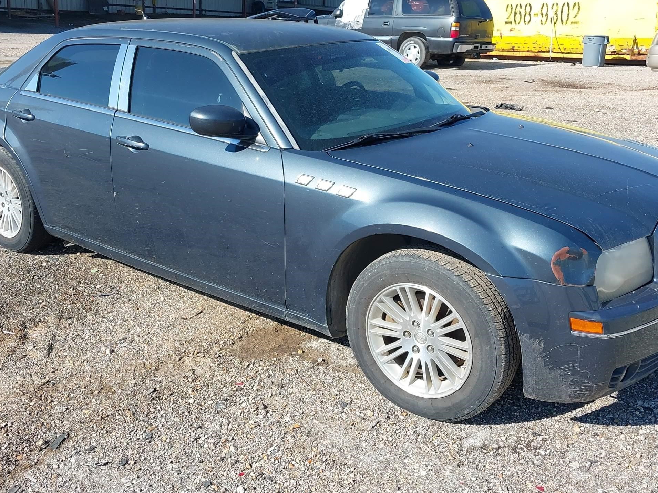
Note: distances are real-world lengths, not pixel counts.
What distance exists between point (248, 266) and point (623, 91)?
1339cm

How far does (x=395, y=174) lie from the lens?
10.3 feet

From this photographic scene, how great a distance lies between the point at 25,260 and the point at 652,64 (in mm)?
13781

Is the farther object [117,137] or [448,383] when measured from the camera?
[117,137]

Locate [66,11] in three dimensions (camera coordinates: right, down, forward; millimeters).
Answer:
(-15020, -13436, 38803)

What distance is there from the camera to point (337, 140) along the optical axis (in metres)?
3.49

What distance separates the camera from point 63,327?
404 cm

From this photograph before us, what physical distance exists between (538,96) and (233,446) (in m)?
12.1

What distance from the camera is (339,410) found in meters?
3.25

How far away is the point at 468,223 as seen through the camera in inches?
112

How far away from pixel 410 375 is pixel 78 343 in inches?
74.4

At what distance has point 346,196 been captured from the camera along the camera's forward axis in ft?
10.4

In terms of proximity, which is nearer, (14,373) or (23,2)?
(14,373)

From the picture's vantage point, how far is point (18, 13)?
35178mm

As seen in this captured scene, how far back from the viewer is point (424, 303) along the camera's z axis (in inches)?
120

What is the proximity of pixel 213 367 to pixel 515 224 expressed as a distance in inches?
68.0

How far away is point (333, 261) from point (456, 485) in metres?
1.10

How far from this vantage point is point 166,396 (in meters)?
3.35

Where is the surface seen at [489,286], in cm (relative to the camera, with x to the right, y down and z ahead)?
(66, 16, 287)

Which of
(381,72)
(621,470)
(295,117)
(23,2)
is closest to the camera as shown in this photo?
(621,470)

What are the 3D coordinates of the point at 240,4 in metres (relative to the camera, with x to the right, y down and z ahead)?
(-6.05, -16.58, 46.68)

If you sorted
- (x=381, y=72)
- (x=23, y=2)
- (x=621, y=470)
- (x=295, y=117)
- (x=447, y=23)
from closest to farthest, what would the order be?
(x=621, y=470), (x=295, y=117), (x=381, y=72), (x=447, y=23), (x=23, y=2)

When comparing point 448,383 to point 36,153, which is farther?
point 36,153
